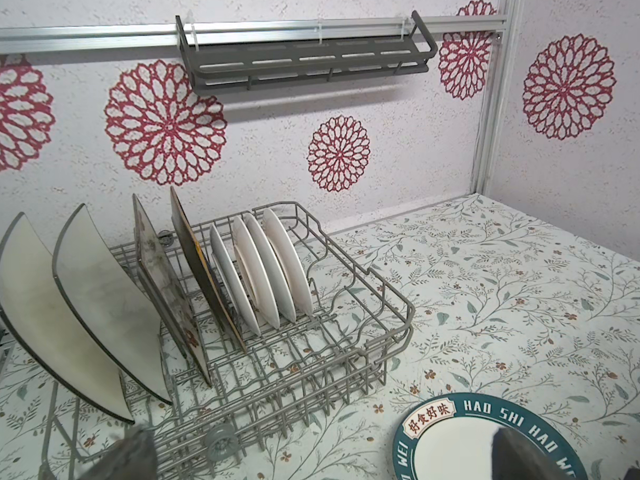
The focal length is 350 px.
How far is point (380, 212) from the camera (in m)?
0.97
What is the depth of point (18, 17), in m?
0.51
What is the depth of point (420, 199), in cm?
102.2
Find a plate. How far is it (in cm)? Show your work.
Location: (275, 230)
Opposite edges: (266, 208), (311, 314)
Apparent size = sqrt((311 - 266)^2 + (314 - 208)^2) = 115 px
Physical size: about 17.0 cm
Distance from the camera = focal length * physical size / apparent size = 350 * 17.0 / 115 = 51.7 cm
